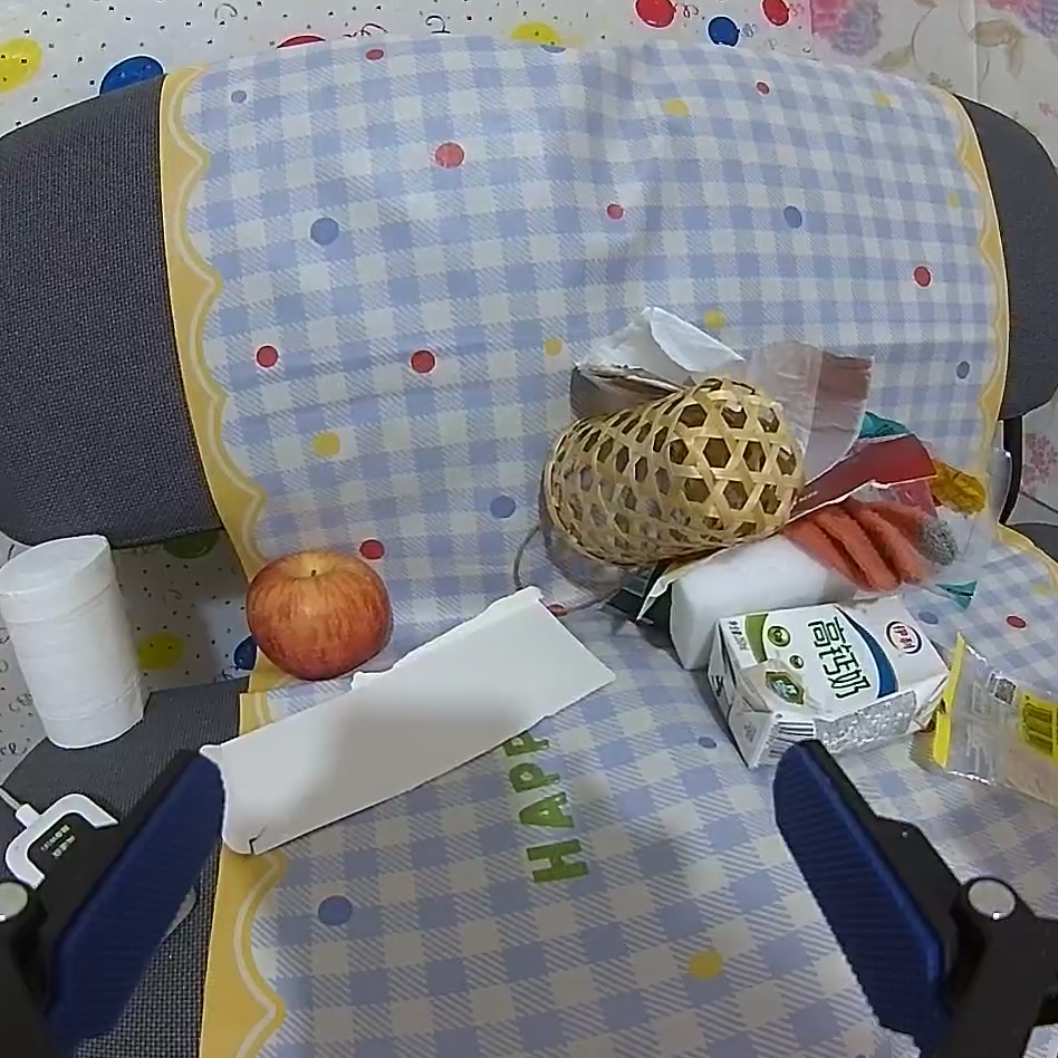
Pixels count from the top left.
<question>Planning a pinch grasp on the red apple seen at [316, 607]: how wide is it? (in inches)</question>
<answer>3.2</answer>
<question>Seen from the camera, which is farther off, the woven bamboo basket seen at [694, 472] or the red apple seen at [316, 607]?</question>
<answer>red apple</answer>
